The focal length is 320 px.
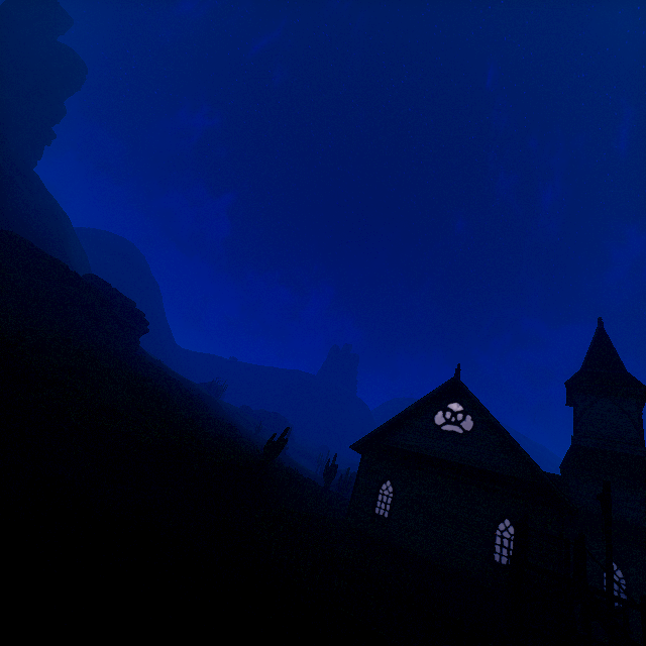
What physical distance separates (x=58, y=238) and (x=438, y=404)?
61.6m

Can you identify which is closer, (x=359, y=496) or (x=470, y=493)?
(x=470, y=493)

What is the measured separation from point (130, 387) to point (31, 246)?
23.9 m

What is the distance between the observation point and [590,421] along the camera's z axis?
66.6 feet

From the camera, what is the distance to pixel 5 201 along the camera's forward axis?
42625 millimetres

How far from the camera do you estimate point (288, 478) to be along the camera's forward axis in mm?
24562

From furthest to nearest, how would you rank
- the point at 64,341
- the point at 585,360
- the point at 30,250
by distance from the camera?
the point at 30,250
the point at 585,360
the point at 64,341

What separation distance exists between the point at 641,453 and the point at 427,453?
12.1m

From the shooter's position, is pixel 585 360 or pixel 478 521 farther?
pixel 585 360

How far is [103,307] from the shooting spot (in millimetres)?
35062

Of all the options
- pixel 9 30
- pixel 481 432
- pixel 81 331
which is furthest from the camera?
pixel 9 30

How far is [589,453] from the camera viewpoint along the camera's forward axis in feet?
63.4

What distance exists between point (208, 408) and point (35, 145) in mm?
55609

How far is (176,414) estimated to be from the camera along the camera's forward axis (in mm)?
21672

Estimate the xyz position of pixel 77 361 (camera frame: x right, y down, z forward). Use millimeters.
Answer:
(-14089, 2228, 18516)

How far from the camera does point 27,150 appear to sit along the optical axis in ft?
178

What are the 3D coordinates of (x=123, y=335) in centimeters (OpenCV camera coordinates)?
(-2216, 140, 3591)

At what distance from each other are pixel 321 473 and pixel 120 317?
162ft

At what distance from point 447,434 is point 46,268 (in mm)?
35821

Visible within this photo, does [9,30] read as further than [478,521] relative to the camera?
Yes

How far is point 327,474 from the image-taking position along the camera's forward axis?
31812mm

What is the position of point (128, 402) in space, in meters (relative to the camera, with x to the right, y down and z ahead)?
(-10.42, 4.25, 17.33)

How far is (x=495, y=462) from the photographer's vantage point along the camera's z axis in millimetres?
16328
